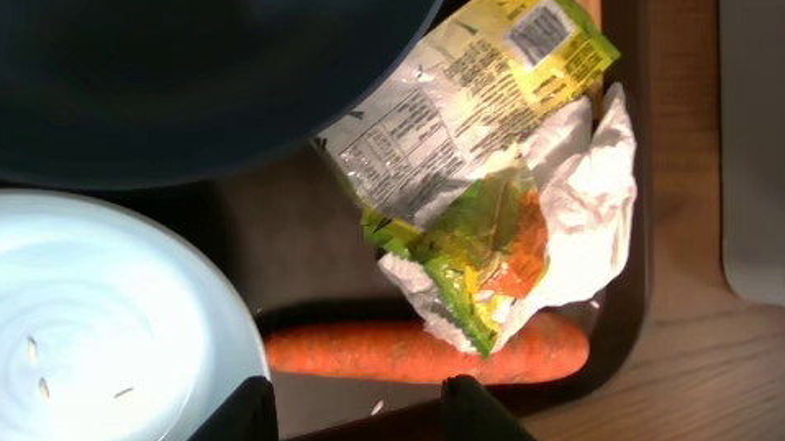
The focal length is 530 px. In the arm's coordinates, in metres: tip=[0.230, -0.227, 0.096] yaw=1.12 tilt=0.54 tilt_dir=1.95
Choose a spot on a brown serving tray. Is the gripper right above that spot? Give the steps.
Brown serving tray: at (269, 220)
Going straight down, the gripper lands at: (250, 290)
Offset right in the image ~ 0.007 m
Offset up in the image ~ 0.025 m
Image right, in the arm's axes = (cos(yaw), sin(yaw)) = (cos(1.12), sin(1.12)) = (0.436, 0.900)
Image up, in the arm's axes = (-sin(yaw), cos(yaw)) = (-0.900, 0.436)
Move = offset right * image right + offset up * image up = 0.007 * (0.436, 0.900) + 0.025 * (-0.900, 0.436) = (-0.019, 0.017) m
Target = tip + move = (0.230, -0.227) + (-0.019, 0.017) = (0.211, -0.210) m
Length of the move = sqrt((-0.019)**2 + 0.017**2) = 0.025 m
Lined up (within 0.02 m)? 0.025 >= 0.02, so no
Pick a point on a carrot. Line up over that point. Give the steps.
Carrot: at (379, 351)
Going straight down, the gripper lands at: (250, 290)
Offset right in the image ~ 0.042 m
Offset up in the image ~ -0.022 m
Image right, in the arm's axes = (cos(yaw), sin(yaw)) = (cos(1.12), sin(1.12)) = (0.436, 0.900)
Image up, in the arm's axes = (-sin(yaw), cos(yaw)) = (-0.900, 0.436)
Move = offset right * image right + offset up * image up = 0.042 * (0.436, 0.900) + (-0.022) * (-0.900, 0.436) = (0.038, 0.028) m
Target = tip + move = (0.230, -0.227) + (0.038, 0.028) = (0.268, -0.199) m
Length of the move = sqrt(0.038**2 + 0.028**2) = 0.047 m
Lined up before the move (within 0.02 m)? 0.047 >= 0.02, so no
